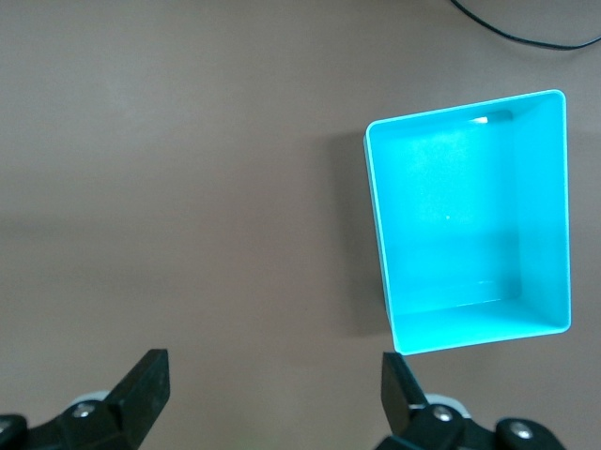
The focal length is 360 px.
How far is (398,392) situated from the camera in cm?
12.1

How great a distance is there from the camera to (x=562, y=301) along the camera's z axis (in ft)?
1.615

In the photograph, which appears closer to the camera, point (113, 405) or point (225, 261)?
point (113, 405)

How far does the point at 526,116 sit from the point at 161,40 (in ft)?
1.729

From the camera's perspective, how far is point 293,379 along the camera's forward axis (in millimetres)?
629

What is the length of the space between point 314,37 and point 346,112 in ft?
0.376

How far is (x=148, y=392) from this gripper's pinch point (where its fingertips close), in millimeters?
56

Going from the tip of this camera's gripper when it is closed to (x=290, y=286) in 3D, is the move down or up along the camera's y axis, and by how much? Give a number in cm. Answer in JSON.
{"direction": "down", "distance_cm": 3.8}

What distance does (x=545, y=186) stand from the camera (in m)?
0.488

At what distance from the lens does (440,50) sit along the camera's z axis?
0.515m

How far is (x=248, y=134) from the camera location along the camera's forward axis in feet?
1.788

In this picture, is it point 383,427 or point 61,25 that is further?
point 383,427

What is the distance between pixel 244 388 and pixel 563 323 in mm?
505

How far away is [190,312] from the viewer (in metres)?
0.607

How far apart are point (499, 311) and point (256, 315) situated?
38.5 cm

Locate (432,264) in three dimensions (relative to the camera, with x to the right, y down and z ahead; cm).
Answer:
(20.8, 6.2, 58.2)

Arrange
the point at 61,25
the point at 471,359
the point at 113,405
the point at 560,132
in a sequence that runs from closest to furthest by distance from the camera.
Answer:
the point at 113,405, the point at 560,132, the point at 61,25, the point at 471,359

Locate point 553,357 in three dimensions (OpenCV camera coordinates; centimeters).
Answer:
(42.5, 22.3, 61.0)

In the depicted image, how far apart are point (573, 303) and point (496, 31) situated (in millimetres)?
444

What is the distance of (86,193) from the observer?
569 millimetres

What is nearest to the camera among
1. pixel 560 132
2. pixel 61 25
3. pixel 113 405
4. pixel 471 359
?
pixel 113 405

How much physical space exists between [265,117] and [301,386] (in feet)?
1.492

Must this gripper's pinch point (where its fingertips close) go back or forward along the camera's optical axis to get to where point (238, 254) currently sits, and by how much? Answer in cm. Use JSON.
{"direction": "forward", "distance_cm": 42.0}

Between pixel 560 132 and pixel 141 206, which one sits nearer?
pixel 560 132

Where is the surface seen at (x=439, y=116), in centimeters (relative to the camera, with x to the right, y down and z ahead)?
(17.8, -14.3, 46.8)

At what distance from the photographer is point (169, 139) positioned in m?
0.549

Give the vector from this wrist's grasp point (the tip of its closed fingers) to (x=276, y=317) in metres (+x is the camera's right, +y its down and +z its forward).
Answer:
(-0.033, 0.092, 0.442)
